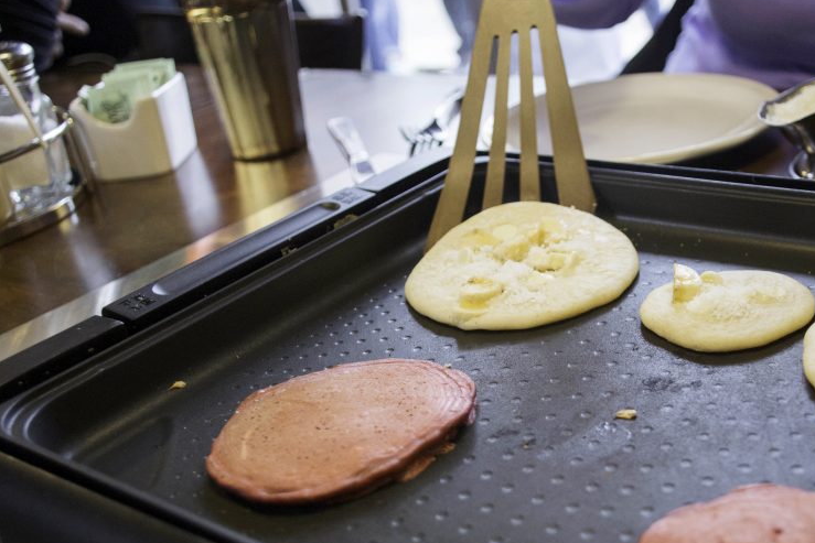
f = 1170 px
Input: What is the distance between the camera and the white plate at pixel (658, 116) (m)?
Output: 0.862 meters
Input: If you measured straight from the gold metal cup at pixel (246, 43) to the glass sugar shaker at pixel (15, 130) with a ruler, what would you get (m)?
Output: 0.161 meters
Input: Checking: how far is the glass sugar shaker at pixel (15, 130) from my camera right now (m)?
Output: 0.746 meters
Input: Quick one: depth of the gold metal cup at pixel (246, 43) (m)?
Output: 0.812 meters
Input: How far does the camera sit from the surface at (372, 460) (m)?
Output: 0.521 meters
Input: Quick one: depth of the surface at (379, 314) (m)?
Output: 0.638 meters
